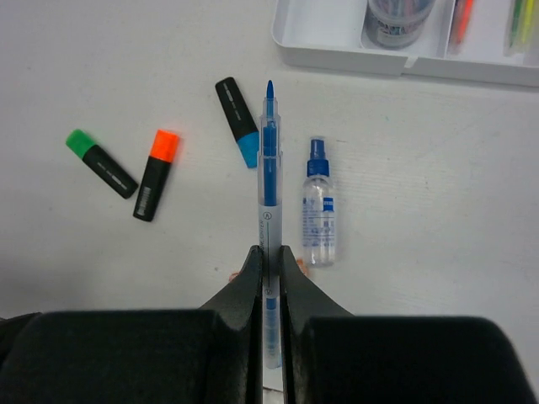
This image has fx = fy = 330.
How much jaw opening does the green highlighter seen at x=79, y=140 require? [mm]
26
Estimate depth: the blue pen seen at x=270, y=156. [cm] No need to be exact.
12
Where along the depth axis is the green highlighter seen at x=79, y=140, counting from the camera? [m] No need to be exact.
0.39
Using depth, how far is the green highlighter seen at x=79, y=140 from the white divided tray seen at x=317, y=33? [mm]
301
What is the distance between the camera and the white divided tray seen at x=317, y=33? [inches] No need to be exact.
14
